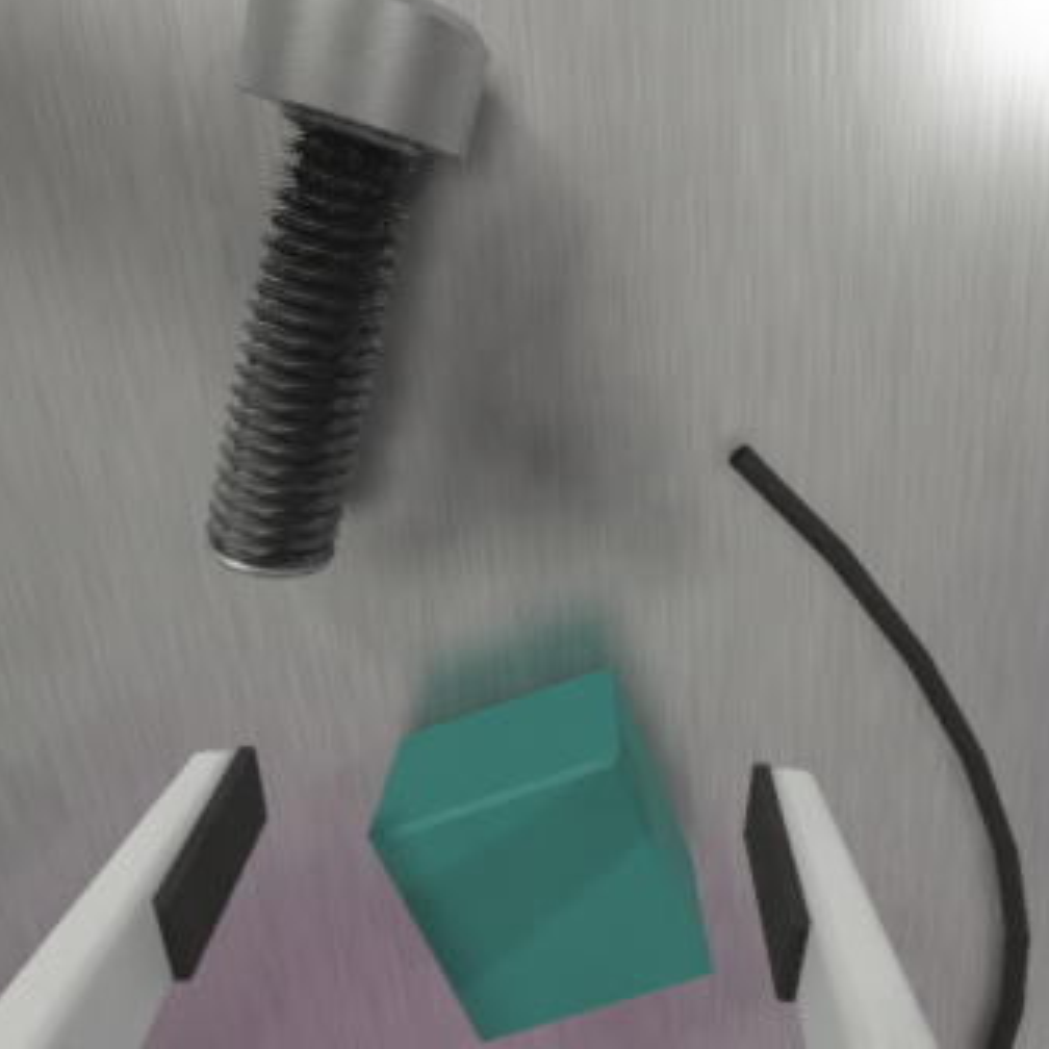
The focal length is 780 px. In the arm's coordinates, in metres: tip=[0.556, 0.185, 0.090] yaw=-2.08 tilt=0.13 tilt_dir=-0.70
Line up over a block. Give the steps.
Block: pixel (541, 856)
Going straight down, the gripper lands at: (524, 630)
Error right in the picture ≈ 0.004 m
Error up in the picture ≈ -0.026 m
Picture right, in the arm's axes = (cos(yaw), sin(yaw)) = (cos(-2.08), sin(-2.08)) = (-0.487, -0.873)
Picture up, in the arm's axes = (-sin(yaw), cos(yaw)) = (0.873, -0.487)
Move = error right * picture right + error up * picture up = 0.004 * (-0.487, -0.873) + (-0.026) * (0.873, -0.487) = (-0.025, 0.009) m
New position = tip + move = (0.556, 0.185) + (-0.025, 0.009) = (0.531, 0.194) m
Distance to move = sqrt((-0.025)^2 + 0.009^2) = 0.027 m
Lined up to begin with (within 0.02 m)? 0.027 >= 0.02, so no
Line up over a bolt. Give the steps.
Bolt: pixel (332, 238)
Going straight down, the gripper lands at: (524, 630)
Error right in the picture ≈ -0.026 m
Error up in the picture ≈ 0.070 m
Picture right, in the arm's axes = (cos(yaw), sin(yaw)) = (cos(-2.08), sin(-2.08)) = (-0.487, -0.873)
Picture up, in the arm's axes = (-sin(yaw), cos(yaw)) = (0.873, -0.487)
Move = error right * picture right + error up * picture up = -0.026 * (-0.487, -0.873) + 0.070 * (0.873, -0.487) = (0.074, -0.011) m
New position = tip + move = (0.556, 0.185) + (0.074, -0.011) = (0.630, 0.174) m
Distance to move = sqrt(0.074^2 + (-0.011)^2) = 0.075 m
Lined up to begin with (within 0.02 m)? 0.075 >= 0.02, so no
